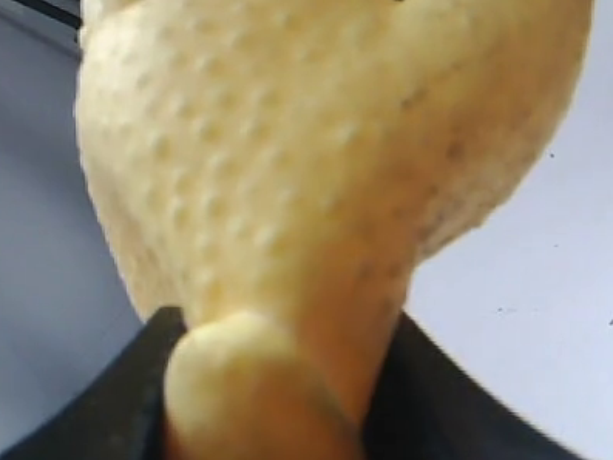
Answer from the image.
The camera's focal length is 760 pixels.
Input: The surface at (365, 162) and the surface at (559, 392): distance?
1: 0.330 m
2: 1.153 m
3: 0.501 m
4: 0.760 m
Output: 1
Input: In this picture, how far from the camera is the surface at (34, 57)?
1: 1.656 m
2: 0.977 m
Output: 2
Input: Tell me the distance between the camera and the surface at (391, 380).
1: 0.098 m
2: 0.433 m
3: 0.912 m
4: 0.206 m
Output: 1
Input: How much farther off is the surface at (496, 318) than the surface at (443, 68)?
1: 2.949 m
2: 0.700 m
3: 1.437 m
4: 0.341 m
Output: 4
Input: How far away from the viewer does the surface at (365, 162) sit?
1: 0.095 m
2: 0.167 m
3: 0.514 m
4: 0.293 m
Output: 1
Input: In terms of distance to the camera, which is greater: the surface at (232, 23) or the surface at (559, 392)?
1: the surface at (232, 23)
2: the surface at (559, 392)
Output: 2
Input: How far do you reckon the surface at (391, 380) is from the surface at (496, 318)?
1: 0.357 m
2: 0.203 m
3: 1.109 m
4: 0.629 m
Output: 1
